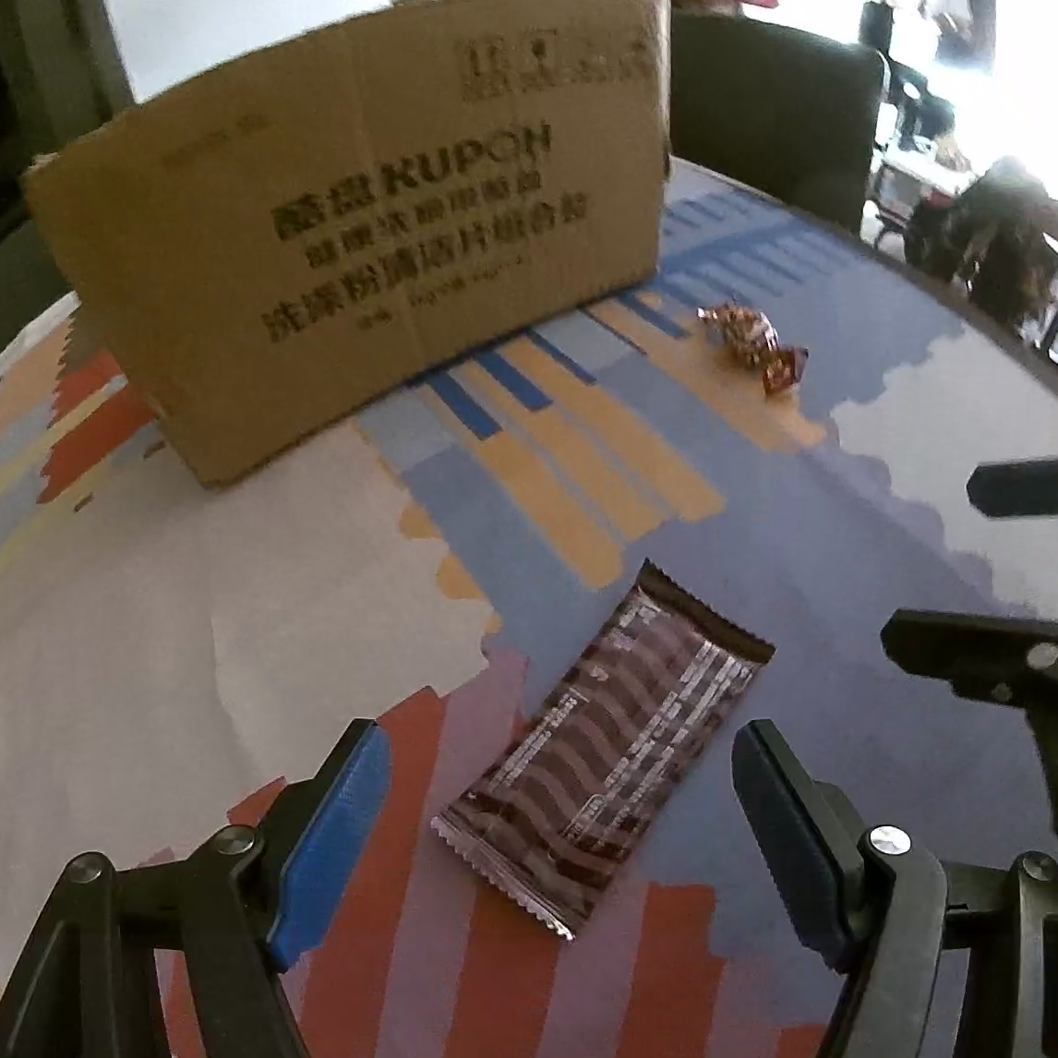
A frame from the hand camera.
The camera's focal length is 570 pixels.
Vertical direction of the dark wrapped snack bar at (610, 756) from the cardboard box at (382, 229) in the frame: down
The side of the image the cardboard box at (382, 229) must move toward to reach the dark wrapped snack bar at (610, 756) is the right.
